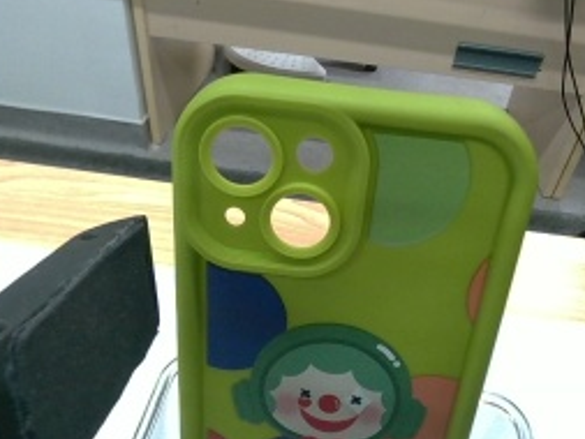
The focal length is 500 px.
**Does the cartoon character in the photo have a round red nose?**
Yes, it does.

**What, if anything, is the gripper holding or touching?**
The gripper doesn't appear to be holding or touching anything.

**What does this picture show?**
A green phone case with a cartoon clown face stands upright on a table, with a dark block-like object at the left edge and a blurry room behind.

**What's the straight distance from the green phone case at pixel (352,296) over to pixel (75,218) (millimeters)?**
roughly 253 millimeters

**In terms of depth, which comes first from the camera: pixel (63,213) or the green phone case at pixel (352,296)?**
the green phone case at pixel (352,296)

